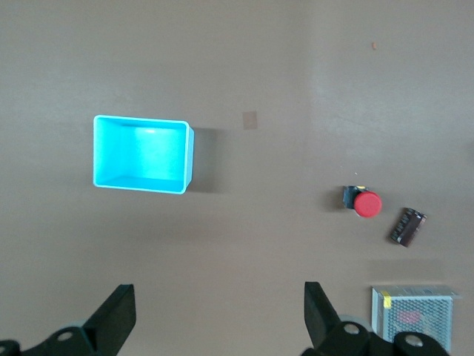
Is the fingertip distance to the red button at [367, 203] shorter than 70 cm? yep
